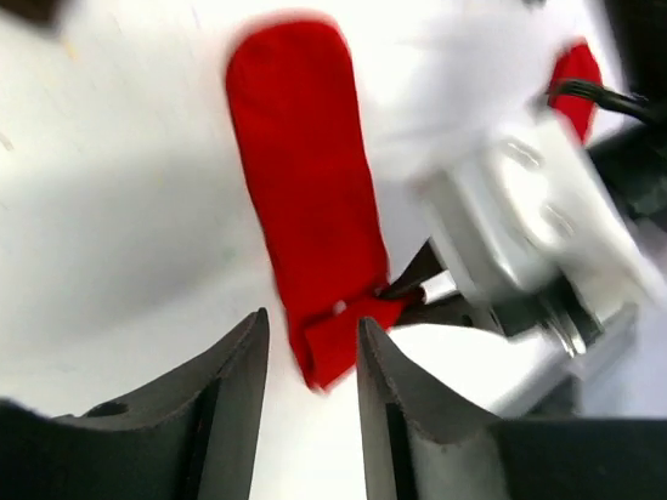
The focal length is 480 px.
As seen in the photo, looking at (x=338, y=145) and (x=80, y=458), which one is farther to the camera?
(x=338, y=145)

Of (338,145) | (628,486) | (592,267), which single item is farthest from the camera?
(338,145)

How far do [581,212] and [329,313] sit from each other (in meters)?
0.17

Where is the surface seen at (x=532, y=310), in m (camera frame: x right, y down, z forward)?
(0.056, 0.017, 0.132)

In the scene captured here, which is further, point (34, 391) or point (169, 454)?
point (34, 391)

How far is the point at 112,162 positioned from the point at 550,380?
1.533 ft

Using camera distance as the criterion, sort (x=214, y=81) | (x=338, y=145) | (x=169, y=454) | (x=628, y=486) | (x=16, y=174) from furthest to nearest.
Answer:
(x=338, y=145)
(x=214, y=81)
(x=16, y=174)
(x=169, y=454)
(x=628, y=486)

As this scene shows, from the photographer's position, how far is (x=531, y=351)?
1.522 ft

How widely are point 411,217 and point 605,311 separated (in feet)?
0.68

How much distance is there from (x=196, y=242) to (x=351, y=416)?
16.0 centimetres

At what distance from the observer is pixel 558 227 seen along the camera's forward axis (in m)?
0.12

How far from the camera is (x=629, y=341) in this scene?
2.133 feet

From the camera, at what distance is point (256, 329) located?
0.13m

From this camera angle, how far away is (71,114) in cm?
18.8

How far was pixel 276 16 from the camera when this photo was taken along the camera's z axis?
0.801 feet

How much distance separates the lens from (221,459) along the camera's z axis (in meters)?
0.09

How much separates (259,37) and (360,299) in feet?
0.49

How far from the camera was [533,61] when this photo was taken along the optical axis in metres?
0.41

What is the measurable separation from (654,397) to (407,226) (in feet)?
1.85

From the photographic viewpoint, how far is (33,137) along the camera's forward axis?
181 millimetres

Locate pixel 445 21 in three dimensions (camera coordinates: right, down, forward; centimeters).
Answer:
(7.6, -15.6, 32.9)

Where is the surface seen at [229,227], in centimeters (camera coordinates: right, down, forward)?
(-5.2, -1.1, 23.8)

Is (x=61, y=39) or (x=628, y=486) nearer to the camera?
(x=628, y=486)
